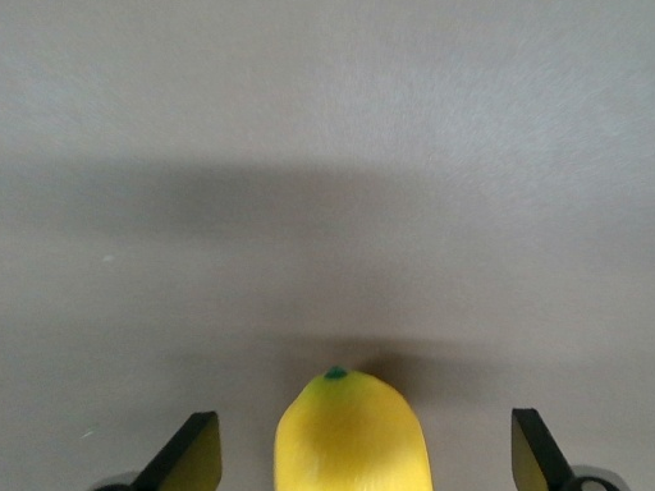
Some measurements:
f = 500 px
<question>What's the distance from my viewpoint to the lemon at pixel (353,480)?
[A] 16.5 cm [B] 4.0 cm [C] 8.1 cm [D] 33.7 cm</question>
<answer>[A] 16.5 cm</answer>
<question>In the wrist camera image, what side-to-side and up-down translation aligns the tool tip with the lemon at pixel (353,480)?
[A] 0.4 cm to the left and 2.2 cm up [B] 0.4 cm to the left and 2.2 cm down</question>
<answer>[B] 0.4 cm to the left and 2.2 cm down</answer>
